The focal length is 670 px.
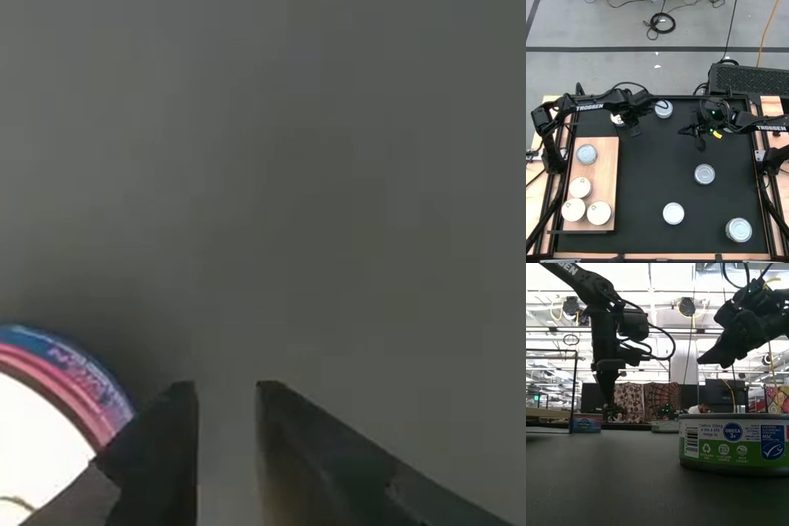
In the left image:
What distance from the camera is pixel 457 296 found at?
0.17m

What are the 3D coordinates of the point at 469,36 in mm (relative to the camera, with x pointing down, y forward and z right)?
(-52, 164, 46)

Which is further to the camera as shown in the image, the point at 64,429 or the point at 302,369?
the point at 302,369

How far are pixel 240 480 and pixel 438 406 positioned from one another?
57mm

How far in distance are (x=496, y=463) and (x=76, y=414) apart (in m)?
0.11

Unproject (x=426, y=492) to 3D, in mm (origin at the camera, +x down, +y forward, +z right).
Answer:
(24, 70, 17)

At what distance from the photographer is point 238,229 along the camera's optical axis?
173mm

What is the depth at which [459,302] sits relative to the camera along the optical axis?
0.17m

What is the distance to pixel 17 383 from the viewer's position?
138 mm

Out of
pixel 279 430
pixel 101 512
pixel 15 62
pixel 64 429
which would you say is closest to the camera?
pixel 101 512

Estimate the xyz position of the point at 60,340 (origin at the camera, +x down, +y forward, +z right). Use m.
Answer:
(0.021, 0.175, -0.056)

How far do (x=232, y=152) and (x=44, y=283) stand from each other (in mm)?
62

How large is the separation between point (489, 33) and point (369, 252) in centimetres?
5.6

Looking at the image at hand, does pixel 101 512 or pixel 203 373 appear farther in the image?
pixel 203 373

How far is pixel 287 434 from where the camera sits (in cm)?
8.4

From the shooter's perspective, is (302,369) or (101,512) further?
(302,369)

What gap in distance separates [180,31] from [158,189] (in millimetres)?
39

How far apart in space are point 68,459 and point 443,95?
0.12 meters

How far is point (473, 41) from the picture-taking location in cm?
16.5

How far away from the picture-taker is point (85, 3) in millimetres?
166

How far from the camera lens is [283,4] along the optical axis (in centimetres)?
16.5

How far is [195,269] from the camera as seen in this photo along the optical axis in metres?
0.17

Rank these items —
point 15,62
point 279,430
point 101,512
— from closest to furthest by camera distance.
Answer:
point 101,512 < point 279,430 < point 15,62
